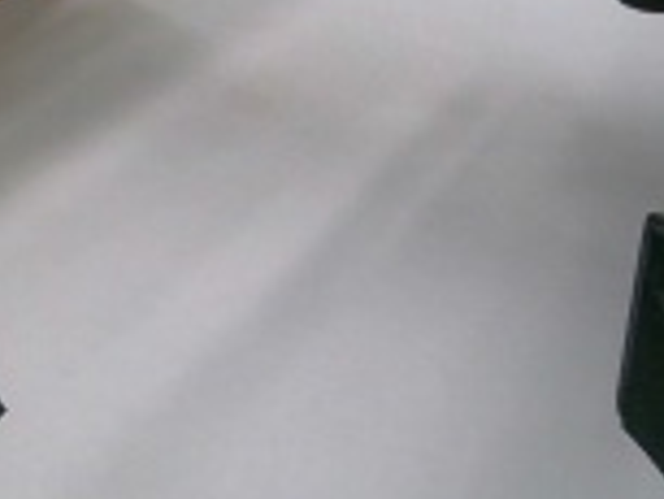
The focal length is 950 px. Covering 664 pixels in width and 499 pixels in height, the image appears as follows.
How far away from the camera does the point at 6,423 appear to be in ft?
0.706

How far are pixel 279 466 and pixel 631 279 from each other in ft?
0.507

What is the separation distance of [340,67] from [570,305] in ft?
0.472

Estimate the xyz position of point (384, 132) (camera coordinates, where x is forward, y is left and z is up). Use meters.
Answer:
(0.361, -0.018, 0.044)

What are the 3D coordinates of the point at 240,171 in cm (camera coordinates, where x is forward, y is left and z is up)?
(31.9, 3.2, 2.6)

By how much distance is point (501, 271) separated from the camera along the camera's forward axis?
1.024 ft

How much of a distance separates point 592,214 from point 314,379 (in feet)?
0.481

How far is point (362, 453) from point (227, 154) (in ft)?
0.421

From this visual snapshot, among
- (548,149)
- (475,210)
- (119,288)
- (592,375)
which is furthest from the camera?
(548,149)

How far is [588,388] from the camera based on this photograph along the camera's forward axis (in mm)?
280

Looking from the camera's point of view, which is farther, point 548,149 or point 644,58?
point 644,58

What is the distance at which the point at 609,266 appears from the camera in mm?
331

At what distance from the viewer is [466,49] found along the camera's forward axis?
43.4 cm

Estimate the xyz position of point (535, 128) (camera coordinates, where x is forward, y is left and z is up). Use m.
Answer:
(0.393, -0.080, 0.049)

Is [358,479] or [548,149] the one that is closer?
[358,479]

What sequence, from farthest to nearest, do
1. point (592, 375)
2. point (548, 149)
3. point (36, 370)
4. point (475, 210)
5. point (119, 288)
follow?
point (548, 149)
point (475, 210)
point (592, 375)
point (119, 288)
point (36, 370)

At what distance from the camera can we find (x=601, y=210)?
14.04 inches

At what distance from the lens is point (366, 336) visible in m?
0.273

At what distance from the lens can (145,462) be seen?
0.219 m

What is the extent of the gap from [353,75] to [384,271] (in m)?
0.122

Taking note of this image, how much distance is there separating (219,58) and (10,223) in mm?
135

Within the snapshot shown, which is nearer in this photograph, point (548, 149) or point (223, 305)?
point (223, 305)

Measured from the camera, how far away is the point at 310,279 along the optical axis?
28.5 centimetres
